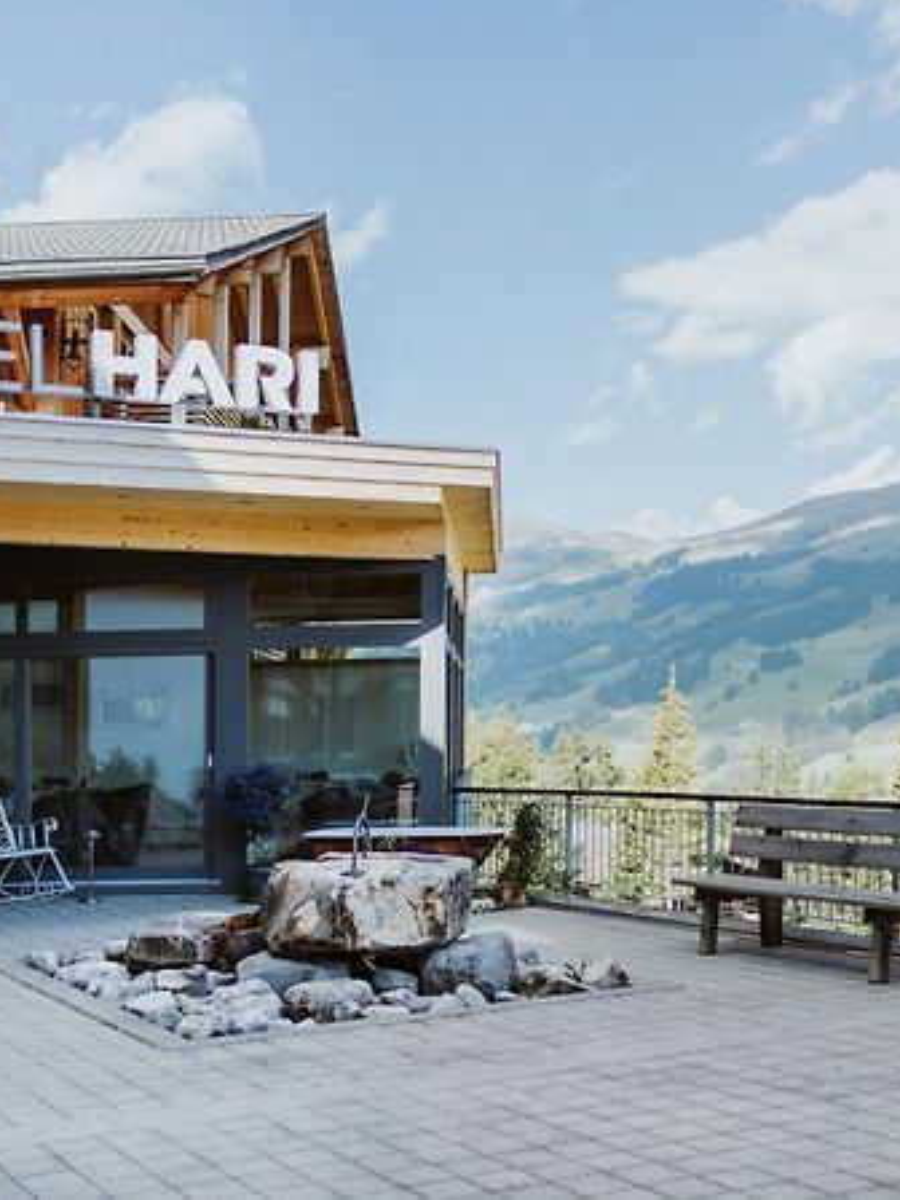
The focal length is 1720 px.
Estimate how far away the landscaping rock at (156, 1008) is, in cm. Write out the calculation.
Edges: (128, 999), (178, 1024)
True span ~ 25.6 cm
Span in the image = sqrt((178 - 128)**2 + (1024 - 999)**2) = 56 px
Depth = focal length * true span / span in the image = 1720 * 25.6 / 56 = 786.3 cm
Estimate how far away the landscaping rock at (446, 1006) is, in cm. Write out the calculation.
Edges: (428, 1009), (464, 1007)
True span ~ 16.9 cm
Span in the image = sqrt((464 - 428)**2 + (1009 - 1007)**2) = 36 px
Depth = focal length * true span / span in the image = 1720 * 16.9 / 36 = 807.4 cm
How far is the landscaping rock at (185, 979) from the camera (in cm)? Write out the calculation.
Edges: (153, 986), (210, 979)
True span ~ 28.3 cm
Span in the image = sqrt((210 - 153)**2 + (986 - 979)**2) = 57 px
Depth = focal length * true span / span in the image = 1720 * 28.3 / 57 = 854.0 cm
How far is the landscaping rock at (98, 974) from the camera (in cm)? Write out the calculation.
Edges: (56, 976), (130, 976)
True span ~ 38.2 cm
Span in the image = 130 - 56 = 74 px
Depth = focal length * true span / span in the image = 1720 * 38.2 / 74 = 887.9 cm
